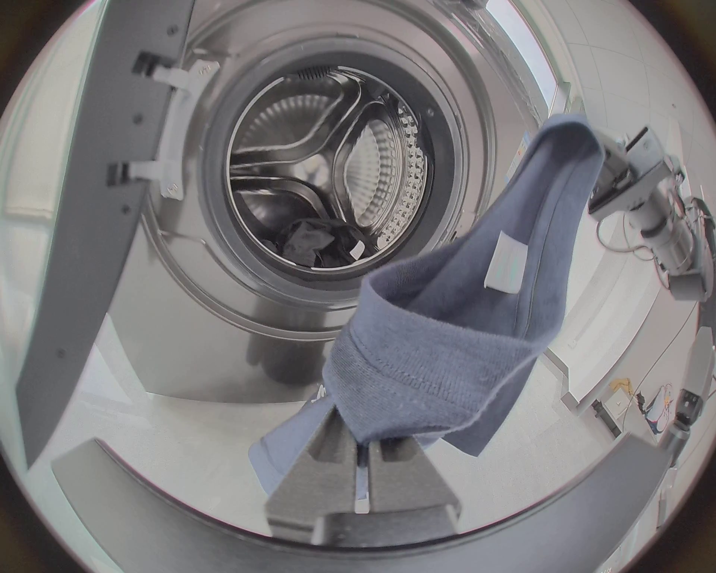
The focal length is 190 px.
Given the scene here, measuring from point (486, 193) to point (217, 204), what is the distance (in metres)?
0.369

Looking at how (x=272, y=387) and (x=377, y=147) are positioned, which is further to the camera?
(x=377, y=147)

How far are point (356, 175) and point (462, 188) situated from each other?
29.1cm

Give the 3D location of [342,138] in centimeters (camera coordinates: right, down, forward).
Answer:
(-3.6, -34.0, 38.3)

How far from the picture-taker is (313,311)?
272 mm

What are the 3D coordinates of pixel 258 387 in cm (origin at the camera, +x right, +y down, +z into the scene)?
(-19.0, 19.3, 31.8)

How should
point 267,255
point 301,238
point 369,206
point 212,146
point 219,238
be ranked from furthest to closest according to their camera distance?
point 369,206 → point 301,238 → point 267,255 → point 219,238 → point 212,146

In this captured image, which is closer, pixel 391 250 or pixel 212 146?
pixel 212 146

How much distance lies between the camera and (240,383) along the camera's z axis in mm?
296

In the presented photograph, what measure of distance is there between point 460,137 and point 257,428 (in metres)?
0.608

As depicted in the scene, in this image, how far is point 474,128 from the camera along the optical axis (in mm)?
197

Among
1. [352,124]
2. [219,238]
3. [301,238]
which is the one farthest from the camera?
[352,124]

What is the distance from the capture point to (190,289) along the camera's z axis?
182 mm

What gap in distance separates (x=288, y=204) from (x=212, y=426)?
1.687 ft

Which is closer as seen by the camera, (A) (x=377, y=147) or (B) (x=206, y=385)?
(B) (x=206, y=385)

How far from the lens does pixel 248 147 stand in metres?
0.336

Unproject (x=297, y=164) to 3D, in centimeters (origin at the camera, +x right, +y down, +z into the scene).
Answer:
(-13.6, -27.1, 38.2)

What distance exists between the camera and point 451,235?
293mm

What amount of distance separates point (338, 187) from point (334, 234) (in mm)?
181

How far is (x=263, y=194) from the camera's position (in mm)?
403

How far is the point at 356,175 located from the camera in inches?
17.72

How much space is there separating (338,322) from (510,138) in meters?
0.412

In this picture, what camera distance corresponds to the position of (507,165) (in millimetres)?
242
